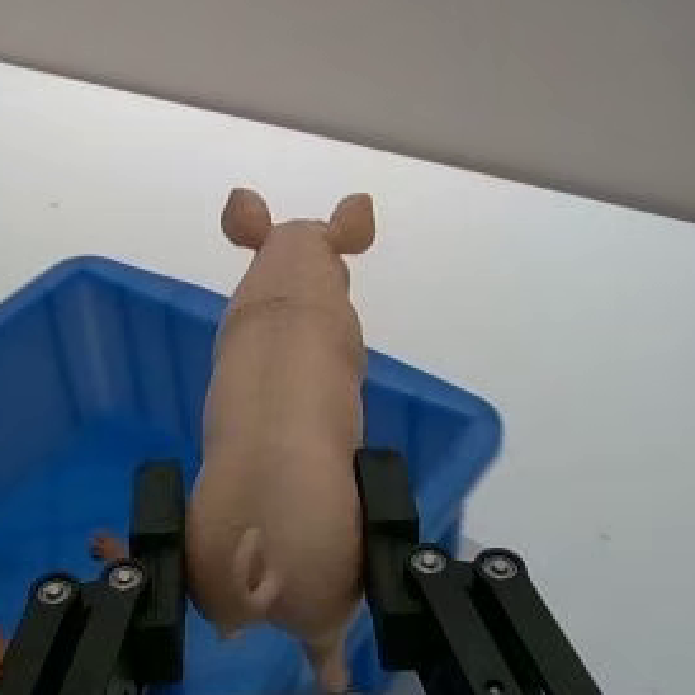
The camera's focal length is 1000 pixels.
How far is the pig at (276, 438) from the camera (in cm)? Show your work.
True size: about 2.7 cm
Edge pixels: (205, 435), (362, 442)
Apparent size = sqrt((362 - 205)^2 + (442 - 435)^2) = 157 px
Depth = focal length * true size / apparent size = 1000 * 2.7 / 157 = 17.2 cm
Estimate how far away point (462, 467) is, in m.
0.280
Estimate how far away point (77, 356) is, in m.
0.389
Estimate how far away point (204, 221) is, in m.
0.540
